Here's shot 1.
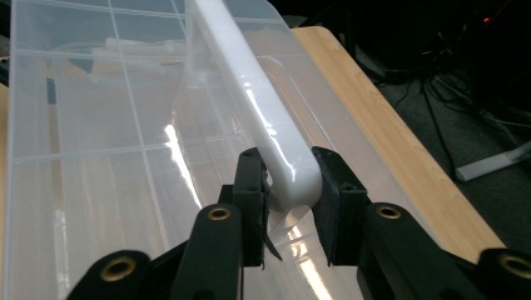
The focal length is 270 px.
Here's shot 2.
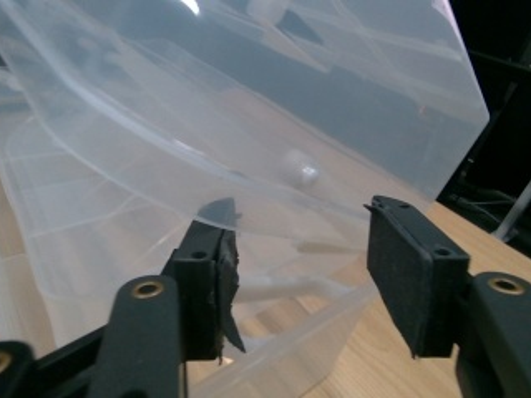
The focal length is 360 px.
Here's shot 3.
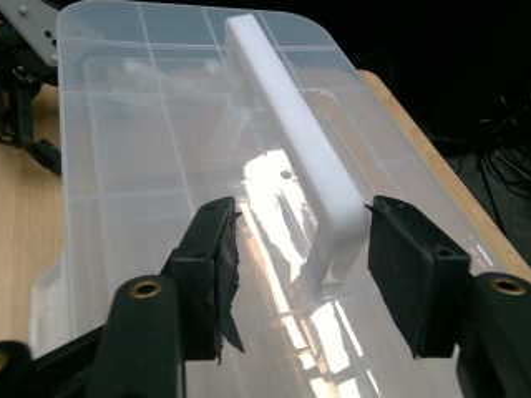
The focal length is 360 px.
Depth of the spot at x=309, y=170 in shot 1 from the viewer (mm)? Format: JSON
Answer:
{"result_mm": 87}
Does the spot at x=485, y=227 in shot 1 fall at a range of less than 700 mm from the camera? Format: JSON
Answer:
{"result": true}
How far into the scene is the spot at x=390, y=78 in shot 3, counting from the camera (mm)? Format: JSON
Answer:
{"result_mm": 1479}
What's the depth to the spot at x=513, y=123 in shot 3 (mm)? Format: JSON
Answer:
{"result_mm": 1656}
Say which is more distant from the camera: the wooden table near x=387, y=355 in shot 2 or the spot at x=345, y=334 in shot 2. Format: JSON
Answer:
{"result": "wooden table near x=387, y=355 in shot 2"}
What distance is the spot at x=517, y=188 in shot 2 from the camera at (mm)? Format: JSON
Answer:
{"result_mm": 1784}
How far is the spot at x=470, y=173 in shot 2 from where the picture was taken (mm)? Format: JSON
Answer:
{"result_mm": 1904}
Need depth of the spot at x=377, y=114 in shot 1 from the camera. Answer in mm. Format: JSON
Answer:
{"result_mm": 453}
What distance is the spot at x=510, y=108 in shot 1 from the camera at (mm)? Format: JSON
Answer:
{"result_mm": 1583}
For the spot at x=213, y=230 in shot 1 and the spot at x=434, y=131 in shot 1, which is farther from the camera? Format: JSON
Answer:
{"result": "spot at x=434, y=131 in shot 1"}
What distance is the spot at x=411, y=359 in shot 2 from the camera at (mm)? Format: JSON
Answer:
{"result_mm": 267}
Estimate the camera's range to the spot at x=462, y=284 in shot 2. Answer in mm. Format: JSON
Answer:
{"result_mm": 71}
